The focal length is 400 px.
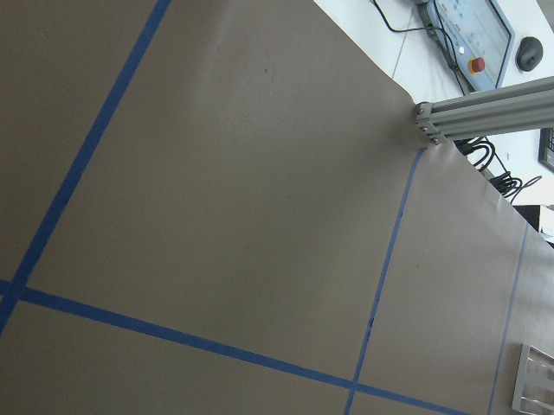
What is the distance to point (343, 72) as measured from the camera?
50.1 centimetres

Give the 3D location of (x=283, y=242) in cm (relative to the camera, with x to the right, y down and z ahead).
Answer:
(0.7, 3.6, 44.5)

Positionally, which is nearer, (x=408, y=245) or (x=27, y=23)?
(x=27, y=23)

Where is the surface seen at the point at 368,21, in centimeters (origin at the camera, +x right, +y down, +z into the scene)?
(15.5, -32.3, 68.8)

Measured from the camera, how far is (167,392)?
14.35 inches

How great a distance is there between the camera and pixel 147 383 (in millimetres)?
354

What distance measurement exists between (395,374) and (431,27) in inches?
24.98

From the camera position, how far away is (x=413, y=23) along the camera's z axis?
2.510ft

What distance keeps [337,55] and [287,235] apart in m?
0.232

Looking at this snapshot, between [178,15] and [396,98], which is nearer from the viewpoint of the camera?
[178,15]

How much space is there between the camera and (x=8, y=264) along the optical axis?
29.1cm

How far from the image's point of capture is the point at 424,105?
0.580 metres

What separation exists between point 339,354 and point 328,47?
1.233 ft

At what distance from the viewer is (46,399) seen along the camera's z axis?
306mm

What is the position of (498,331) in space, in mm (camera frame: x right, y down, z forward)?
(415, 229, 755)

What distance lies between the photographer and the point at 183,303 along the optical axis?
37.4cm

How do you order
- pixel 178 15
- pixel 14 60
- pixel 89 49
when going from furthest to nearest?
1. pixel 178 15
2. pixel 89 49
3. pixel 14 60

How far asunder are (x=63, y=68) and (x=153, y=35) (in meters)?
0.084

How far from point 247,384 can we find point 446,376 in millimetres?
391

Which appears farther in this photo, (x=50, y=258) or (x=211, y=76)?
(x=211, y=76)

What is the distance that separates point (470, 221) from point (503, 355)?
29.0cm

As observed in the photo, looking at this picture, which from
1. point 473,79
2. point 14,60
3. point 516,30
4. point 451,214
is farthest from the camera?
point 516,30

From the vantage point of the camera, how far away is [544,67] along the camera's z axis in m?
1.144
